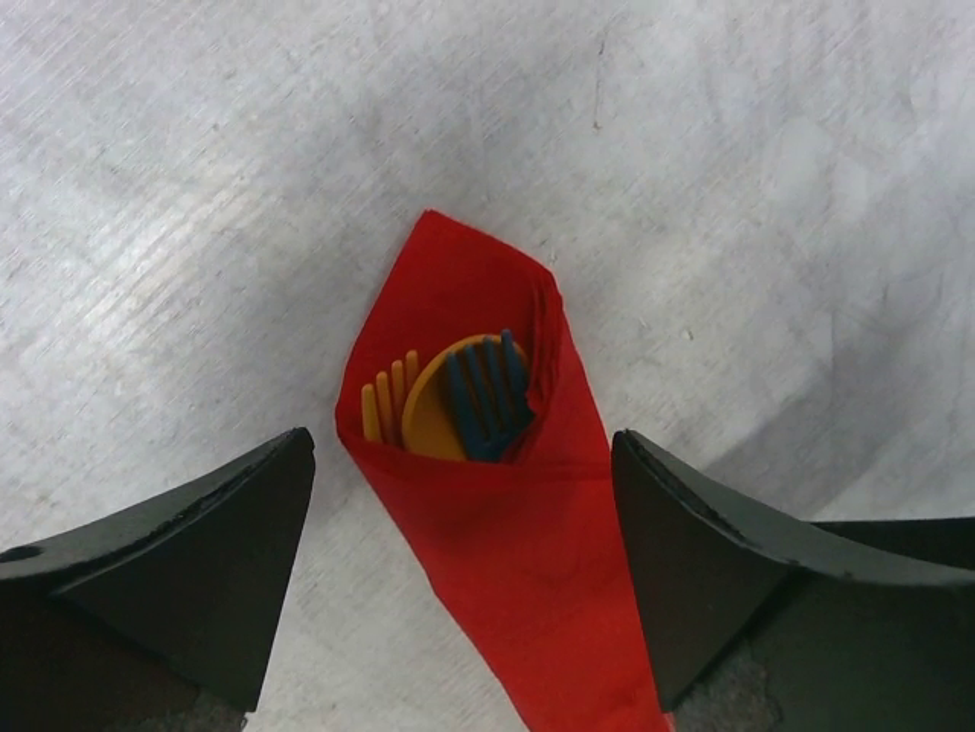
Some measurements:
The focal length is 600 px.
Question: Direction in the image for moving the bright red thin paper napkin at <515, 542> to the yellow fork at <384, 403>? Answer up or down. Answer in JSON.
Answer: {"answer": "up"}

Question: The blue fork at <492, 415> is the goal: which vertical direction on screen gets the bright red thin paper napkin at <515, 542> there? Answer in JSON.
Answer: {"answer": "up"}

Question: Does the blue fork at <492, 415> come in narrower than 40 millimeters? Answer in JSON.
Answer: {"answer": true}

